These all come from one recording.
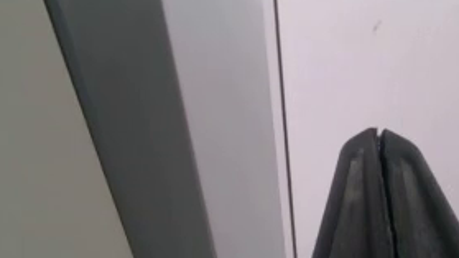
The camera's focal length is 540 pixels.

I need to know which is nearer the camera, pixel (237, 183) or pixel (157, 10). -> Pixel (157, 10).
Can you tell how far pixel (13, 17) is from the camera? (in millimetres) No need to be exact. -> 483 mm.
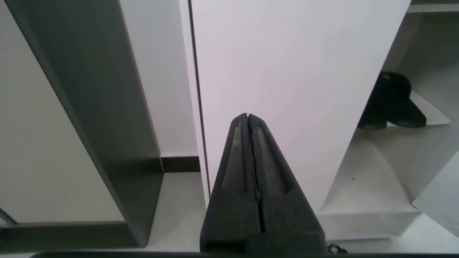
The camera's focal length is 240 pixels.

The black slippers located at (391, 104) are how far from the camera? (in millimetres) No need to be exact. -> 449 mm.
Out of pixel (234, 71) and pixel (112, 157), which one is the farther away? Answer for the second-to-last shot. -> Pixel (234, 71).
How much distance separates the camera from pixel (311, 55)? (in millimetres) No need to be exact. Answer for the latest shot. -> 286 mm.
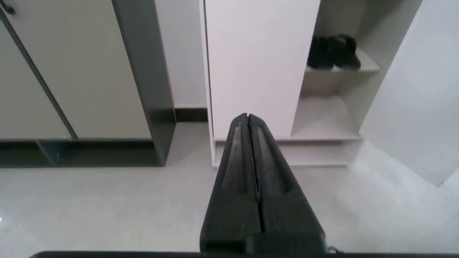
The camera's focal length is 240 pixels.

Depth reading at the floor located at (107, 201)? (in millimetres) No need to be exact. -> 712 mm.
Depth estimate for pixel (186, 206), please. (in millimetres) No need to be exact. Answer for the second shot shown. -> 682 mm.
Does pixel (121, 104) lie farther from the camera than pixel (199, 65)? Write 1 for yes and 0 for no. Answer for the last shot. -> 0
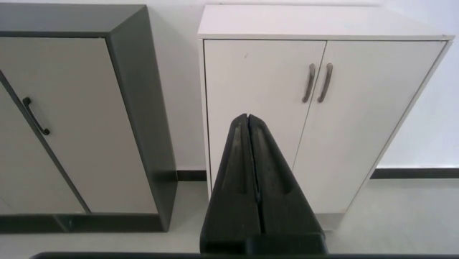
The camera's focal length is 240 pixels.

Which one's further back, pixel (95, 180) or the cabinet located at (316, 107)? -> Pixel (95, 180).
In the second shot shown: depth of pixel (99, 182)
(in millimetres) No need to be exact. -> 417 mm.
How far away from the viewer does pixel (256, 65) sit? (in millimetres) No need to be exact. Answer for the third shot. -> 566 mm.
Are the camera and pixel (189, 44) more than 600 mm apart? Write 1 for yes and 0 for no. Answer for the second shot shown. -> 0
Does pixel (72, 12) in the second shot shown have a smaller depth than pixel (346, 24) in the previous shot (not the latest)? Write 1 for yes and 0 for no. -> 1
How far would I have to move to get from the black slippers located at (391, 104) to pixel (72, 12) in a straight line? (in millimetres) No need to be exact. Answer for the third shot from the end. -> 549 mm.
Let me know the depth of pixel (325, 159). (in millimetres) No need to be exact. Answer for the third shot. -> 787 mm.
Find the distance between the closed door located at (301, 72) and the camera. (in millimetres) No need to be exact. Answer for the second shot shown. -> 299 mm.
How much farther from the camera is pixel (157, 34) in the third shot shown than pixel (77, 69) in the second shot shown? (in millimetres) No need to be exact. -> 387 mm.
